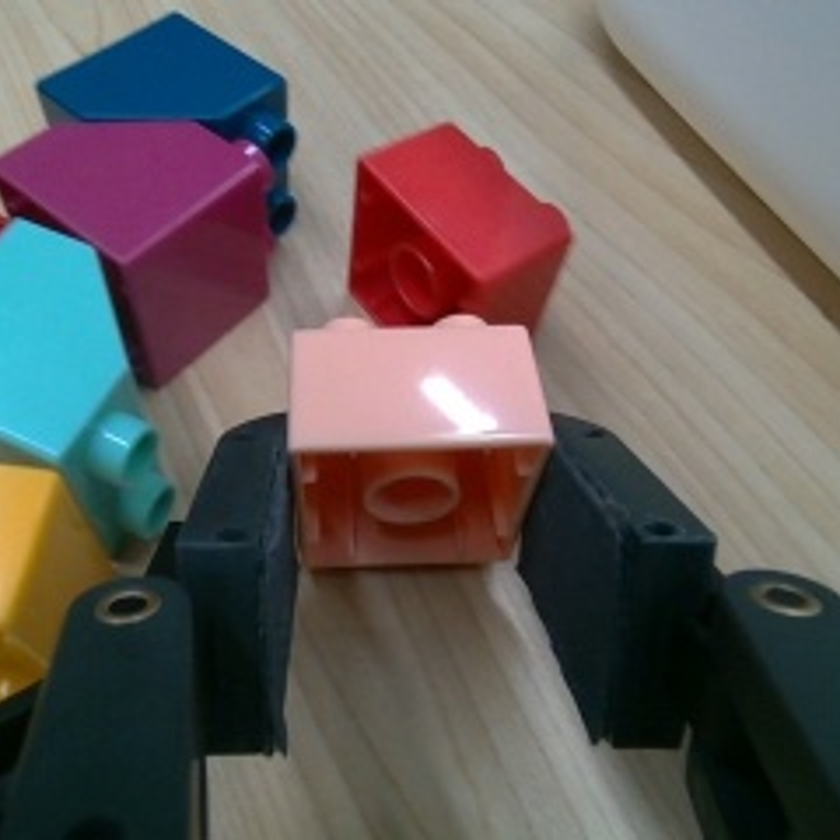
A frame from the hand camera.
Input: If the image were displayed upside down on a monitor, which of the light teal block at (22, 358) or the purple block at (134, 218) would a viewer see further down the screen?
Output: the purple block
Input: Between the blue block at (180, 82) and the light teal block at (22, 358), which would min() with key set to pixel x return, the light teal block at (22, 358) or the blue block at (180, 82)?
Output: the light teal block
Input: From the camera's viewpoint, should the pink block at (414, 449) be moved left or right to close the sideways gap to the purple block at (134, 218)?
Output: left
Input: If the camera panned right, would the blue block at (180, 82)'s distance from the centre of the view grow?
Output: yes
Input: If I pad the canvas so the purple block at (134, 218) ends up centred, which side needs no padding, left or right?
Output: right
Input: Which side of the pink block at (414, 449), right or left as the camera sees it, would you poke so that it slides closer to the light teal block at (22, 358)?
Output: right
